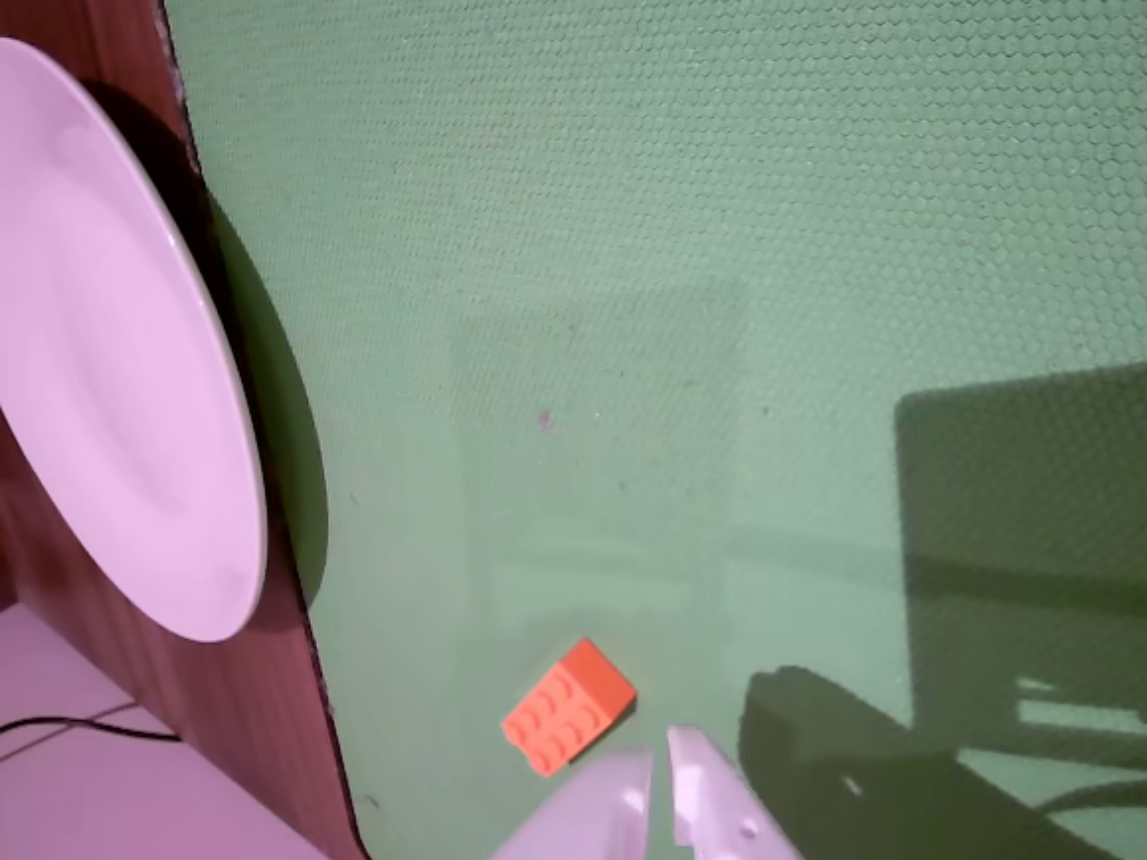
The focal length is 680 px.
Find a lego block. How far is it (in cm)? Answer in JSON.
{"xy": [568, 706], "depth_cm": 15.2}
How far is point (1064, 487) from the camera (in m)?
0.09
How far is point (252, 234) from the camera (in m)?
0.18
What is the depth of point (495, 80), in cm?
11.9
